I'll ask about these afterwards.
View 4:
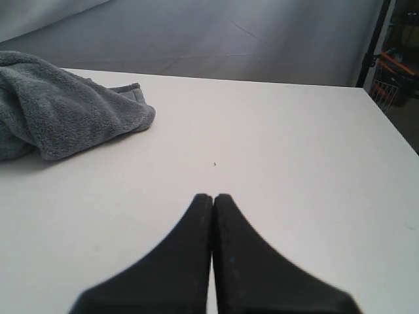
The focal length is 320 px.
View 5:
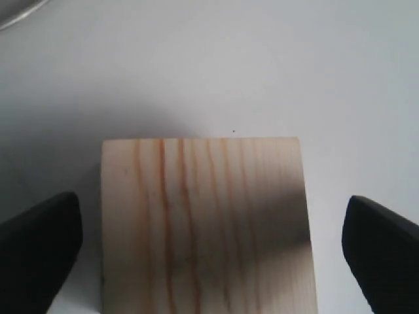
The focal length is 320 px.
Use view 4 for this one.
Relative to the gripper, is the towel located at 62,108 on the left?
yes
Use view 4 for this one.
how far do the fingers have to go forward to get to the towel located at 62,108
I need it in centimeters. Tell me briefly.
Approx. 28.9 centimeters.
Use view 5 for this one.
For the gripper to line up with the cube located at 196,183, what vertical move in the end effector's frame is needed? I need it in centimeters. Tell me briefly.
Looks like 2.1 centimeters up.
